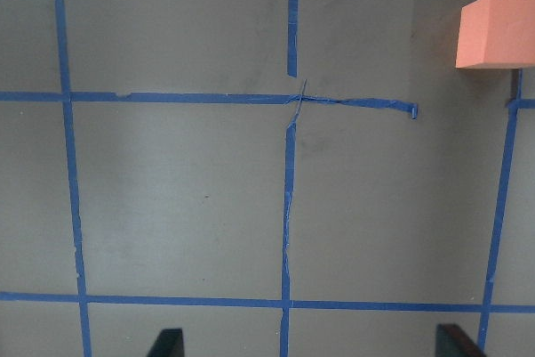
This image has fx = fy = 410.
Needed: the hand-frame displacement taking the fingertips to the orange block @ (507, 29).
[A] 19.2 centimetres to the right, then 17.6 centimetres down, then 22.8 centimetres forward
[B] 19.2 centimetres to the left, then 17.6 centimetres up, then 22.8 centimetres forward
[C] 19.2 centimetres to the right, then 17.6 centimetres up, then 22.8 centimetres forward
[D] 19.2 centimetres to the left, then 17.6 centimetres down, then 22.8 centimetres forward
C
